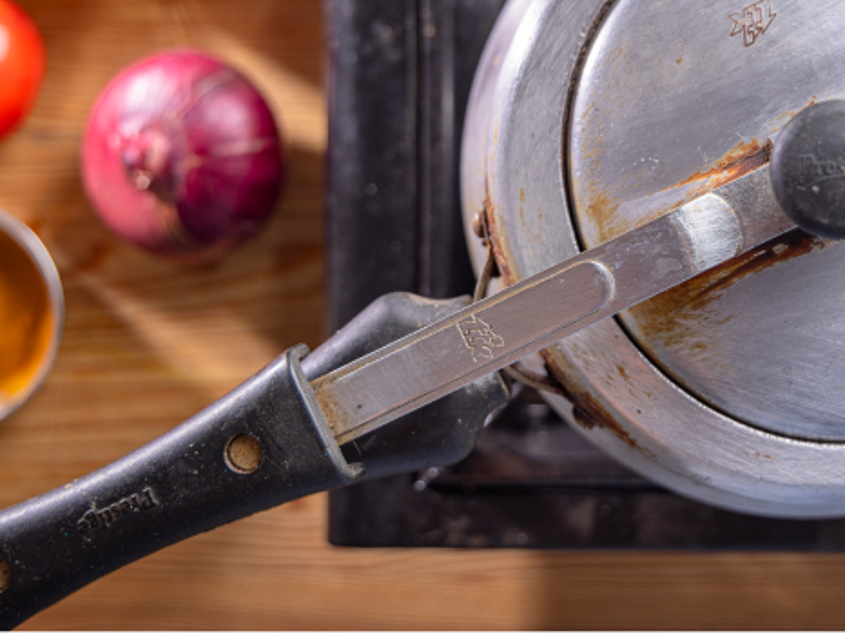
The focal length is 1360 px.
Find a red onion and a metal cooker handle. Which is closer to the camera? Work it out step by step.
Red onion: at (182, 155), depth ≈ 50.3 cm
Metal cooker handle: at (401, 378), depth ≈ 34.7 cm
Comparison: 34.7 < 50.3
Closer: metal cooker handle
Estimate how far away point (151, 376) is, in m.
0.57
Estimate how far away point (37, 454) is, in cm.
56.4
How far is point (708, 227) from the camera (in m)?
0.34
